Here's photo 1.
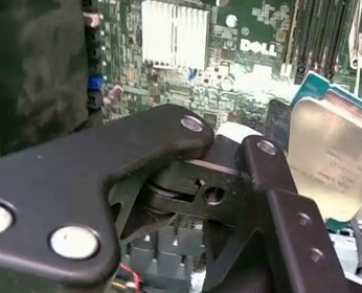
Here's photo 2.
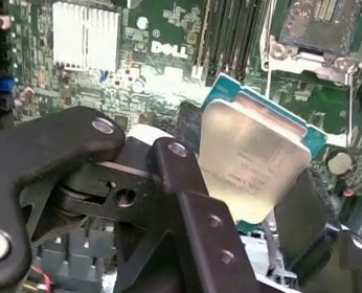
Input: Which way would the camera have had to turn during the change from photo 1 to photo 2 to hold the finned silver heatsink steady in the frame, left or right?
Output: Left.
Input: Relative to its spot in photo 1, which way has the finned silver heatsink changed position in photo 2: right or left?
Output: Left.
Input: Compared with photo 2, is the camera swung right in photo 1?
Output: No.
